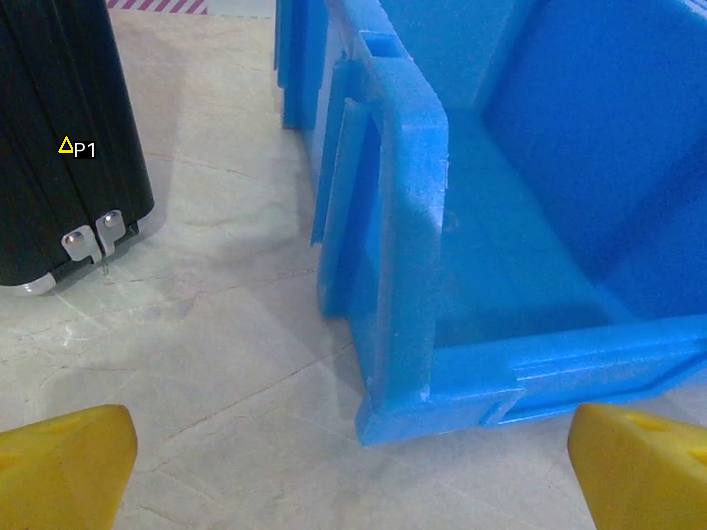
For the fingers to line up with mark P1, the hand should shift 8.7 centimeters to the left.
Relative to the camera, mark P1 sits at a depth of 13.2 centimeters.
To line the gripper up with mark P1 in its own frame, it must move 4.8 centimeters up.
